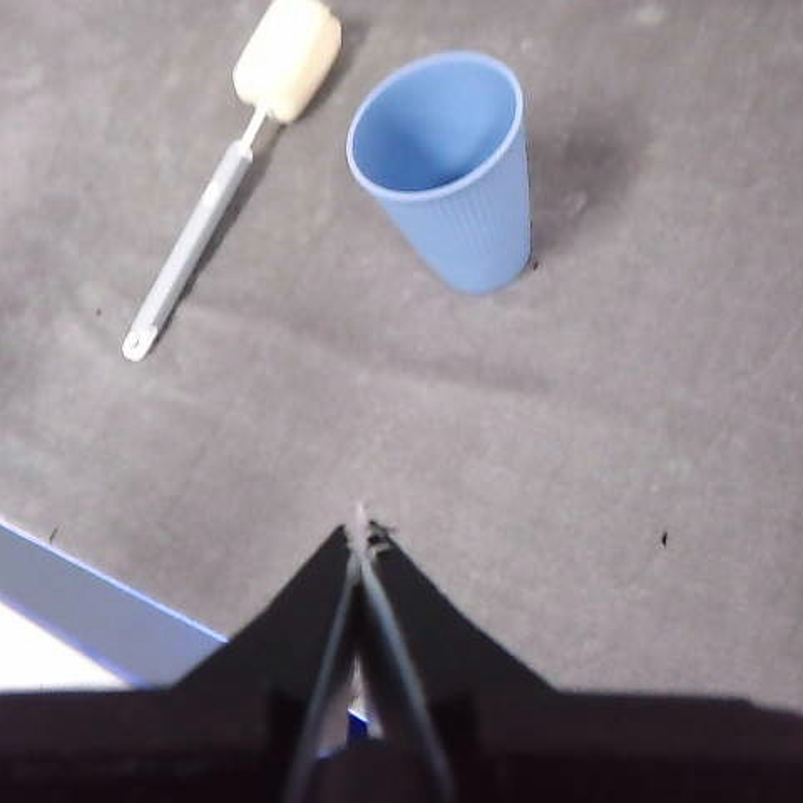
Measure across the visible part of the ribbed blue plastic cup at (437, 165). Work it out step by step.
Actual size: about 11.0 cm
Edges: (432, 56), (443, 278)
Size in pixels = sqrt((443 - 432)^2 + (278 - 56)^2) = 222 px
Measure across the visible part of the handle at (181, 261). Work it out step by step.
Actual size: about 16.7 cm
Edges: (129, 359), (245, 144)
Size in pixels = sqrt((245 - 129)^2 + (359 - 144)^2) = 244 px
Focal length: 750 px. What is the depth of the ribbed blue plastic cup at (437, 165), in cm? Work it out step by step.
Distance = focal length * actual size / size in pixels = 750 * 11.0 / 222 = 37.2 cm
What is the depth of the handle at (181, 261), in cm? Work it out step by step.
Distance = focal length * actual size / size in pixels = 750 * 16.7 / 244 = 51.3 cm
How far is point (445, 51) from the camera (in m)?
0.51
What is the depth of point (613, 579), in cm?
34.5
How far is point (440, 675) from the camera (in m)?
0.08
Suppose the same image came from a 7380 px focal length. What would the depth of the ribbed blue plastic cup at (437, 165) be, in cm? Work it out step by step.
Distance = focal length * actual size / size in pixels = 7380 * 11.0 / 222 = 365.7 cm
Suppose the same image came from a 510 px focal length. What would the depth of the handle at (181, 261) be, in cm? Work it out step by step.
Distance = focal length * actual size / size in pixels = 510 * 16.7 / 244 = 34.9 cm
